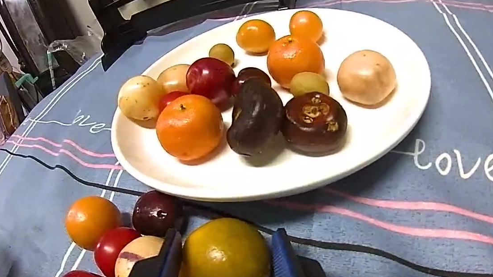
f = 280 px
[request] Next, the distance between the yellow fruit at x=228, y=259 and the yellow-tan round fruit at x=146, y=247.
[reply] That's roughly 4.1 centimeters.
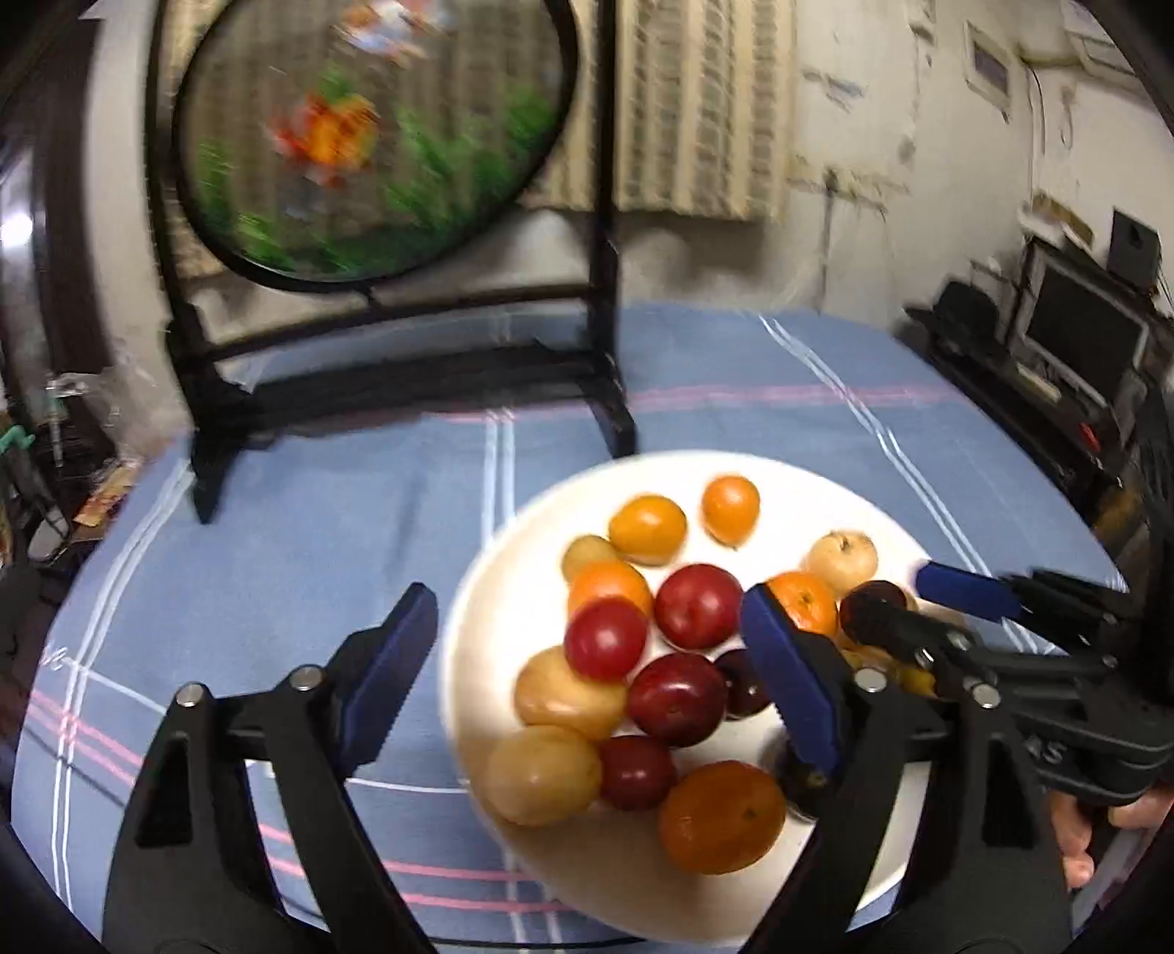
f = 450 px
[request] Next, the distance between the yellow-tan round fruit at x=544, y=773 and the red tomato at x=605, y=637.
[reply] That's roughly 5.2 centimeters.
